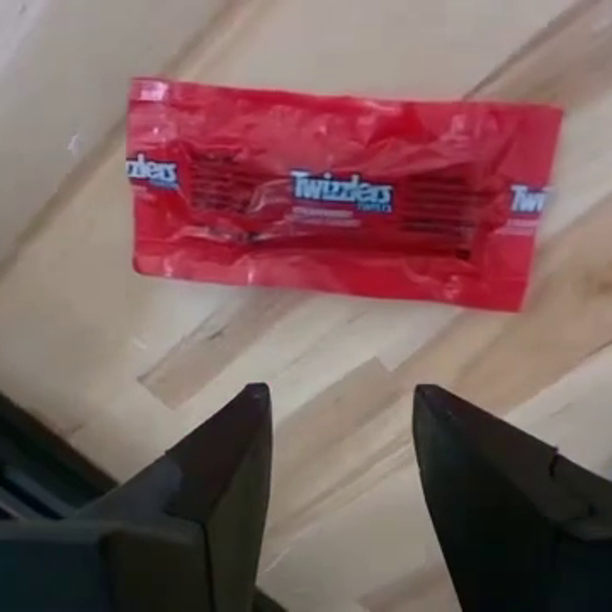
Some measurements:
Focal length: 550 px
The camera is separated from the red candy near 340,194 by 14.2 centimetres.
